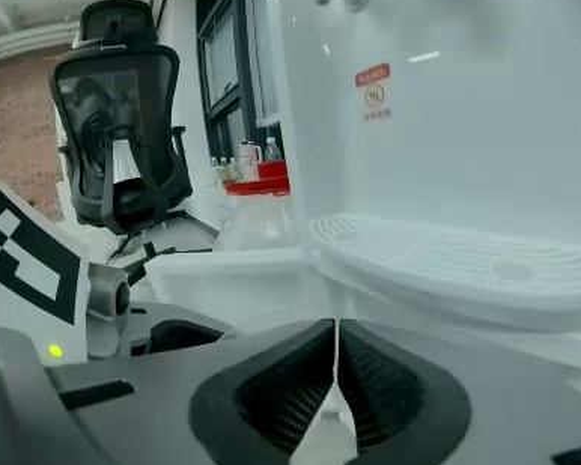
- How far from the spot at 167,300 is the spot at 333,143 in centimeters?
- 37.5 centimetres
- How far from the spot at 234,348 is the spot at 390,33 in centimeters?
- 20.6 centimetres
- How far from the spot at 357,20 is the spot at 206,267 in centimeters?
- 33.9 centimetres
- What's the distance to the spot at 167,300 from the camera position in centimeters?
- 38.8 centimetres
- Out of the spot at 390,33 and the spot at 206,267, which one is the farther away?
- the spot at 206,267
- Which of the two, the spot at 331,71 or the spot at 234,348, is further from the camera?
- the spot at 331,71
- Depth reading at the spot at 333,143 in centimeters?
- 19.9 centimetres
